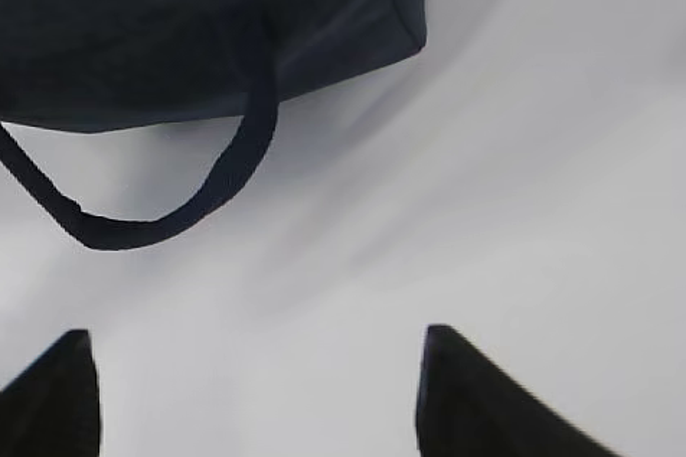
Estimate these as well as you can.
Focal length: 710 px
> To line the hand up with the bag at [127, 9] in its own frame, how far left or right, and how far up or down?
left by 4.2 centimeters, up by 3.9 centimeters
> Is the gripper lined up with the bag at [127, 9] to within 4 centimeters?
no
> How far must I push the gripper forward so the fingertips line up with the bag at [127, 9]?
around 17.0 centimeters
